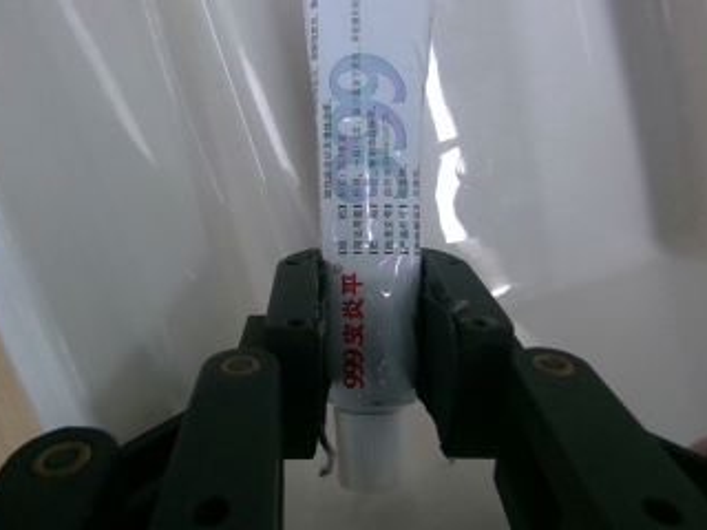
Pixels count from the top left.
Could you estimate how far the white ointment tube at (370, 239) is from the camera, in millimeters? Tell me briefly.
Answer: Around 91 millimeters.
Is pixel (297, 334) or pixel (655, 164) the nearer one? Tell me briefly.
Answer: That's pixel (297, 334).
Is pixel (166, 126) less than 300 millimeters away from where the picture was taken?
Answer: Yes.
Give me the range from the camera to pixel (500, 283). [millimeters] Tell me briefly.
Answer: The depth is 184 millimeters.
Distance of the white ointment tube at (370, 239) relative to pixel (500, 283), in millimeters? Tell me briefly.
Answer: Somewhere around 108 millimeters.
